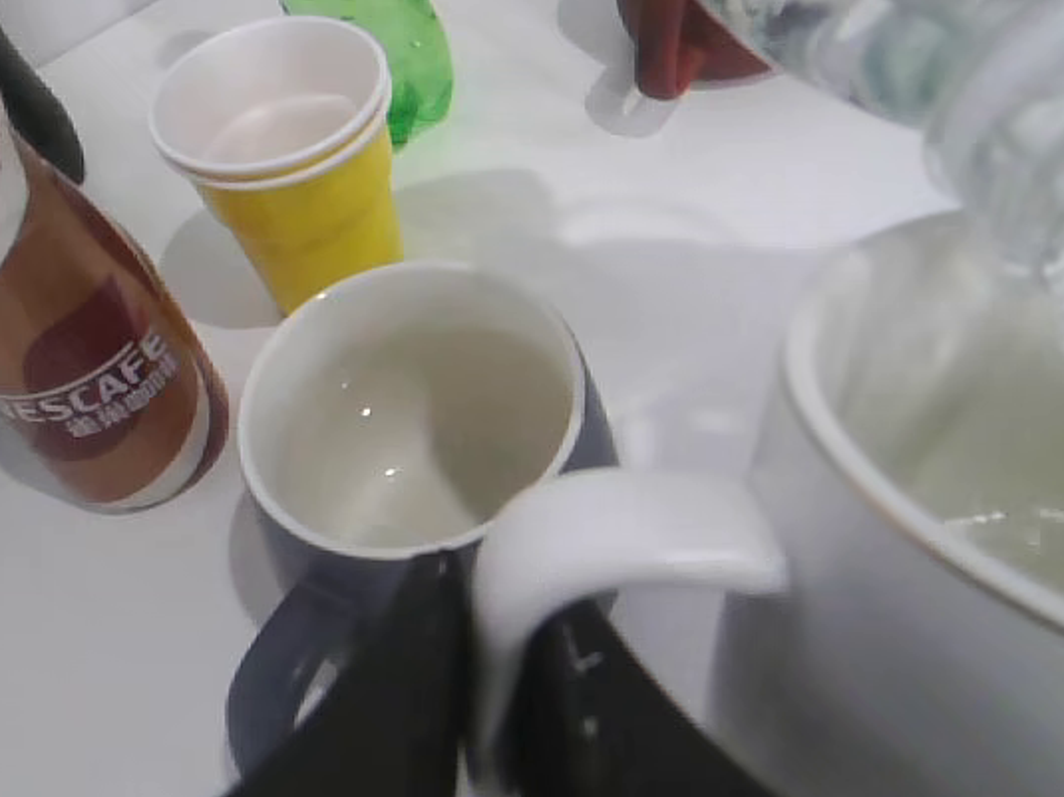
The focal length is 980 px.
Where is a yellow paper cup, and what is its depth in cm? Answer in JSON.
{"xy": [271, 114], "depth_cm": 31.8}
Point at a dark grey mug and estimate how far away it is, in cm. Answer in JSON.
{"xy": [420, 392], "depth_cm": 25.9}
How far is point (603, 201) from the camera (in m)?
0.35
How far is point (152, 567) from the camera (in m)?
0.29
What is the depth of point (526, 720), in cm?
9.9
